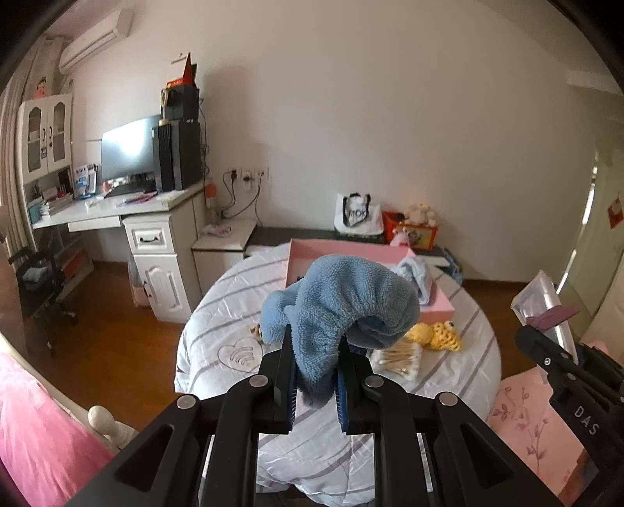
Taking 0.6m as the threshold, is the striped quilt located at (218, 312) beyond it from the camera? (Y/N)
Answer:
N
Give me the direct distance from the surface at (292, 135) to the surface at (158, 371). Roughly is fine.
Answer:
2.0m
Estimate how far from the lens the surface at (525, 249) is. Roughly is fine.
Answer:
2.3m
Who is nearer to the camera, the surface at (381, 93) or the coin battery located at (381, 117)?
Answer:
Not found
